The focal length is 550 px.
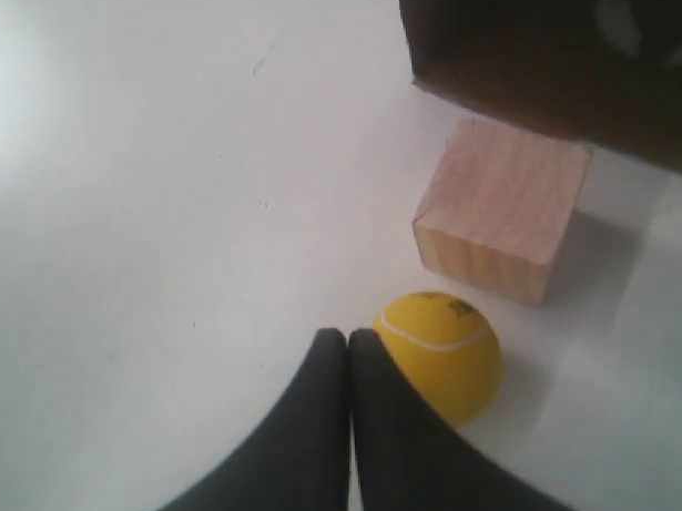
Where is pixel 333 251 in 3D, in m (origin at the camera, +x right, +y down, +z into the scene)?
(-0.004, -0.002, 0.282)

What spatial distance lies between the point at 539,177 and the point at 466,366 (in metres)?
0.082

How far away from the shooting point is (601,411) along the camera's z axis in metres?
0.234

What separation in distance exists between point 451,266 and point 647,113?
13.5 cm

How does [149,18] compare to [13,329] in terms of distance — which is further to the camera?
[149,18]

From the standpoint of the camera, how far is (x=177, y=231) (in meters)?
0.303

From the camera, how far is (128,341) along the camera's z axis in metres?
0.283

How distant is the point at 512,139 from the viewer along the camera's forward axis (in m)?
0.230

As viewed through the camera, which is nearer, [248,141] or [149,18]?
[248,141]

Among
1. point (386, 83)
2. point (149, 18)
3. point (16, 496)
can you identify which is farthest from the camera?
point (149, 18)

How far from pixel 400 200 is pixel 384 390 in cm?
20.7

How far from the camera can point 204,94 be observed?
335mm

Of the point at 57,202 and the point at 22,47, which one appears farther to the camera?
the point at 22,47

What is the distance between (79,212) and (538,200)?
0.253 meters

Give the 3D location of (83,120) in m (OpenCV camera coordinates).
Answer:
(-0.163, -0.086, 0.345)

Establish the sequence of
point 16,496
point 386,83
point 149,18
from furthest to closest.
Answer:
point 149,18
point 386,83
point 16,496

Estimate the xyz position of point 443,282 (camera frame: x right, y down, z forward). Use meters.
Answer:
(0.049, 0.013, 0.266)

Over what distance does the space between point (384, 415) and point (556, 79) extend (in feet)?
0.886

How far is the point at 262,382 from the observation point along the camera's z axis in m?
0.263

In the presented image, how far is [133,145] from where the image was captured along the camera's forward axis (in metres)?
0.331

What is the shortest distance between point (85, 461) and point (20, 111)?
9.13 inches

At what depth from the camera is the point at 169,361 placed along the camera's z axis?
0.903 feet

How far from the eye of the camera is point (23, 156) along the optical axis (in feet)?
1.125
